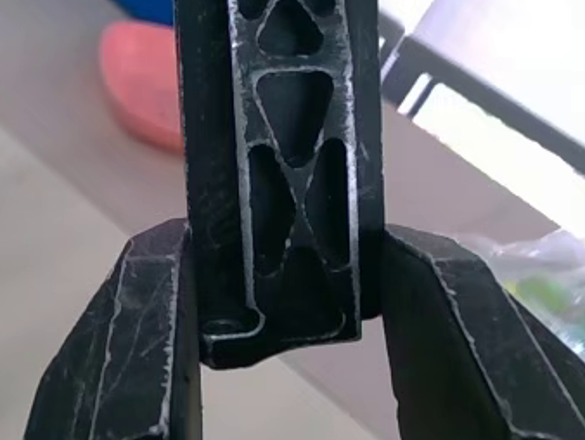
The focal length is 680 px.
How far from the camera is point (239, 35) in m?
0.09

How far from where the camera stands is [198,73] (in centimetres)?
8.8

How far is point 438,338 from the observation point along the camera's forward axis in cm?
7.3

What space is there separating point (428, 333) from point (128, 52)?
0.46 meters

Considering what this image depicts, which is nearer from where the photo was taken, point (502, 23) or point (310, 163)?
point (310, 163)

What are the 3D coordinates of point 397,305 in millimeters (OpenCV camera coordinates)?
(13, 11, 87)

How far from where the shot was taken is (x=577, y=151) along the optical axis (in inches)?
32.70

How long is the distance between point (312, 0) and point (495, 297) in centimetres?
4.3

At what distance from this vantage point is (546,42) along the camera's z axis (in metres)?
0.81

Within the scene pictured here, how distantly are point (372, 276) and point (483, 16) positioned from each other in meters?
0.81

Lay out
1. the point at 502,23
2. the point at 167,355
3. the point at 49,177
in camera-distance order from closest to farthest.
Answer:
the point at 167,355 → the point at 49,177 → the point at 502,23

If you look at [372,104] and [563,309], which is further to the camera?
[563,309]

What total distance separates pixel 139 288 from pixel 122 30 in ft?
1.52

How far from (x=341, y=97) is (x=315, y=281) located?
0.079ft

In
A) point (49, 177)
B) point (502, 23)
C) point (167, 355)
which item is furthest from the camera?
point (502, 23)

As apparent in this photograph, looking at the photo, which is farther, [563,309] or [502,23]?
[502,23]

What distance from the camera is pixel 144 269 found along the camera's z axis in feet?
0.25

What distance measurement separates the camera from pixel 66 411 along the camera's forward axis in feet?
0.20

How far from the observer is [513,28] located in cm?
82.1

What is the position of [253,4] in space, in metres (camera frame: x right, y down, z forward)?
(-0.005, -0.028, 0.087)

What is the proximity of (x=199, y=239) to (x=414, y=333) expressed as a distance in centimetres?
2.9

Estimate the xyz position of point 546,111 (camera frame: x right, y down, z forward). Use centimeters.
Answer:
(31.0, -13.1, 83.6)

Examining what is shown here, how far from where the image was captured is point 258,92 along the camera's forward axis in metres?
0.09
